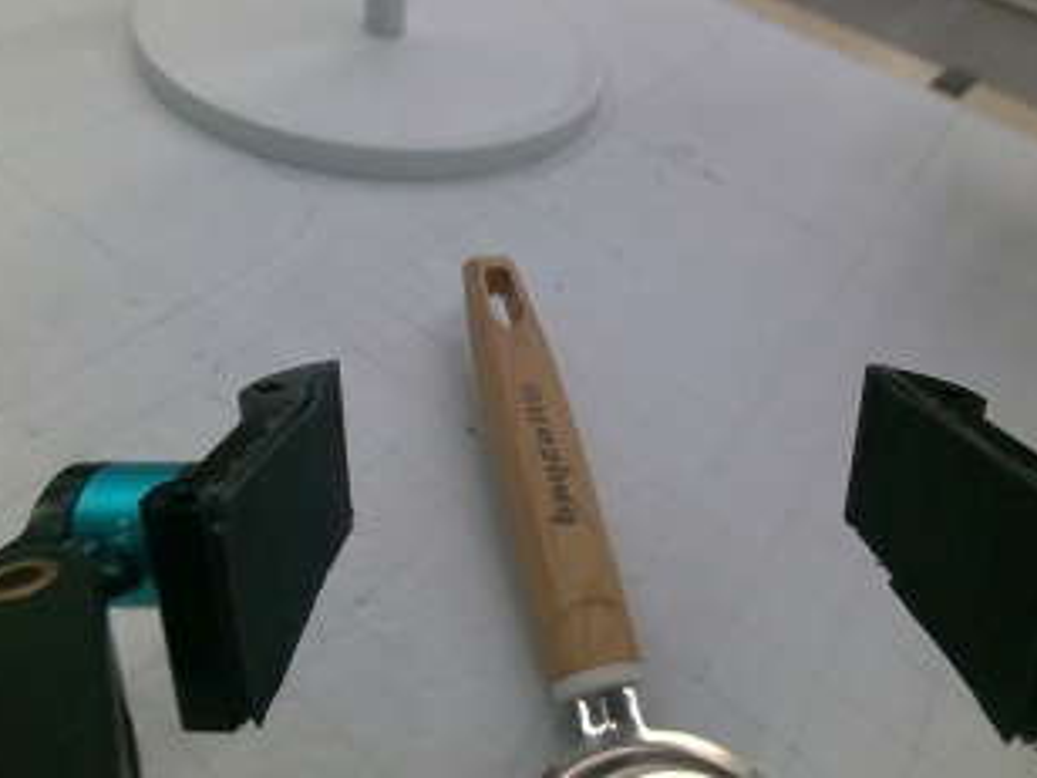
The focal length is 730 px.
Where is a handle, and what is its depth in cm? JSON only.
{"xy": [557, 516], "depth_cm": 16.8}
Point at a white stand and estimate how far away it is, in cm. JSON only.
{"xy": [287, 55], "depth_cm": 30.1}
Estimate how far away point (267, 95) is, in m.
0.278
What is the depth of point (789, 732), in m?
0.166
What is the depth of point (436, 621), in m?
0.169
